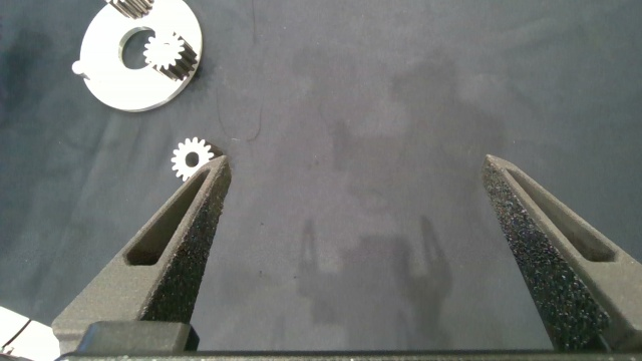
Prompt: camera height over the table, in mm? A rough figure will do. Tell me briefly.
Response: The camera is at 299 millimeters.

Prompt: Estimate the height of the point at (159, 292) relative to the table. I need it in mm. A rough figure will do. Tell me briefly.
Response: Its height is 230 millimeters.

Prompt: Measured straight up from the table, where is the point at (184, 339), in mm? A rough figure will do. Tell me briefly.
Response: It's 238 millimeters up.

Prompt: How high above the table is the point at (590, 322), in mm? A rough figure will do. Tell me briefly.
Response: Its height is 216 millimeters.

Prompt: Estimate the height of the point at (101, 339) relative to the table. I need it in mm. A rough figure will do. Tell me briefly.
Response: It's 242 millimeters up.

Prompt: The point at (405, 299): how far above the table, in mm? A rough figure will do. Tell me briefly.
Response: It's 0 millimeters up.

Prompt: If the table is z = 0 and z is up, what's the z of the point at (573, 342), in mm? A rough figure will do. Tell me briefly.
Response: It's 209 millimeters up.

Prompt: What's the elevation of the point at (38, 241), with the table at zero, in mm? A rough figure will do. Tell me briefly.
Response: Its height is 0 millimeters.

